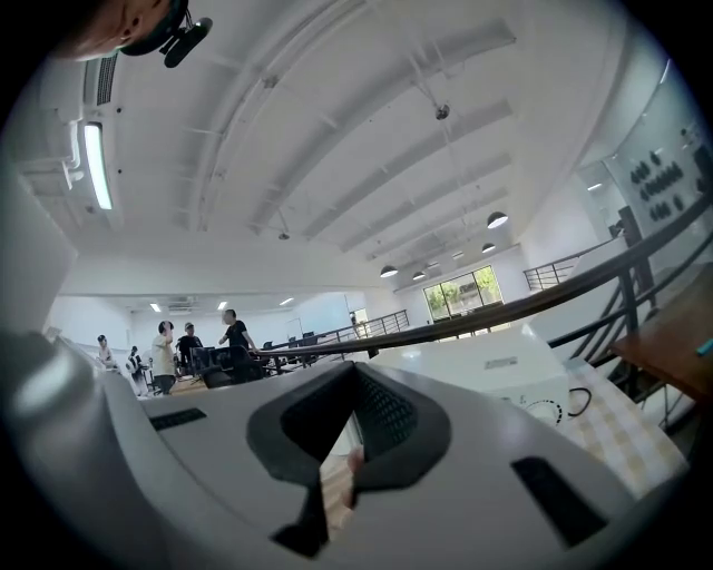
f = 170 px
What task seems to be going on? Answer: Unclear; perhaps handling a white appliance
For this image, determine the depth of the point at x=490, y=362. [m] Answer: ~0.20m
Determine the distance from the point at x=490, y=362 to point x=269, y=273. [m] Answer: ~4.38m
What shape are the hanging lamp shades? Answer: They are dome-shaped.
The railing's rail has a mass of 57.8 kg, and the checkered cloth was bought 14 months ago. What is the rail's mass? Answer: The rail's mass is 57.8 kg.
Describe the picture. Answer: A fisheye view from a gripper shows a large white room with a beamed ceiling, hanging lamps, dark railings, a white appliance on a checkered cloth and several people in the background.
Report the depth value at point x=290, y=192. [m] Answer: ~2.63m
